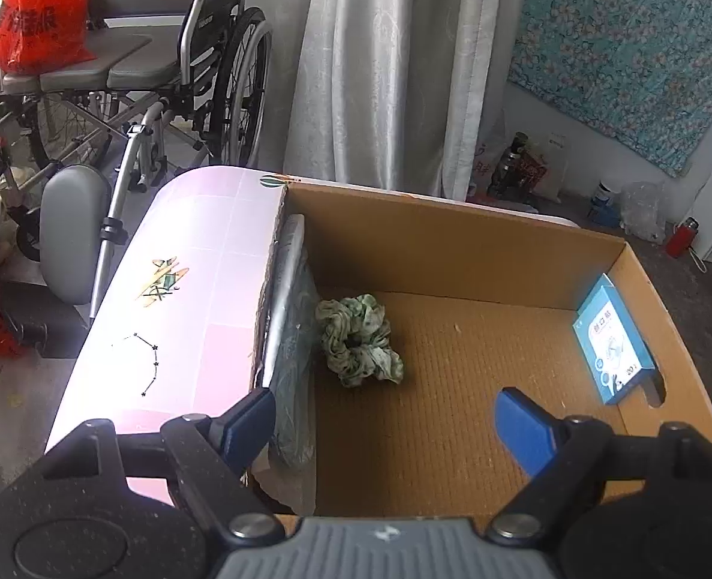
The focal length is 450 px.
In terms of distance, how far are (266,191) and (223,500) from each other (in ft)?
1.767

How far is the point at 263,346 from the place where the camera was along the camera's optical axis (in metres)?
0.278

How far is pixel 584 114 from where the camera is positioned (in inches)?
57.40

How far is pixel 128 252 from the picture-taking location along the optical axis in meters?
0.488

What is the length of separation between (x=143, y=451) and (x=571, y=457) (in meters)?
0.091

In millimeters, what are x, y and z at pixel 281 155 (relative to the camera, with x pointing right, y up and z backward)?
(-216, 381, -1225)

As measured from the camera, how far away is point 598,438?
3.29 inches

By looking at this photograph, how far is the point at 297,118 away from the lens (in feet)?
3.416

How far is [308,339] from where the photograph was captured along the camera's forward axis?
345 mm

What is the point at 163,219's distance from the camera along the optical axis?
508 mm

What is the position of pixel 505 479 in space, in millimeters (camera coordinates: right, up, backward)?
(129, -166, -349)

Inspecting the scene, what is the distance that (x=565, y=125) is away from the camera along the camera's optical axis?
1.510 metres

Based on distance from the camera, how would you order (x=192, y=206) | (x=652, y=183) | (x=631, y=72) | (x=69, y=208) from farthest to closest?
(x=652, y=183) > (x=631, y=72) > (x=69, y=208) > (x=192, y=206)

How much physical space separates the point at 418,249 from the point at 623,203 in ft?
5.426

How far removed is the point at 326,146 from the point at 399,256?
59.5 cm

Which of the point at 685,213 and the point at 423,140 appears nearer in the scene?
the point at 423,140

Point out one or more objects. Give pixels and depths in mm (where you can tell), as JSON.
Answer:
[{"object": "grey curtain", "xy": [381, 31], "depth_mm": 693}, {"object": "blue carton", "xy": [612, 346], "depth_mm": 419}, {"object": "clear plastic packet", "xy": [292, 336]}, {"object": "red bag", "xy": [40, 20]}, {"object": "pink table", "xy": [189, 290], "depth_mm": 437}, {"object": "wheelchair", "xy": [160, 80], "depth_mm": 725}]

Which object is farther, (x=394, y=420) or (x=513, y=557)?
(x=394, y=420)
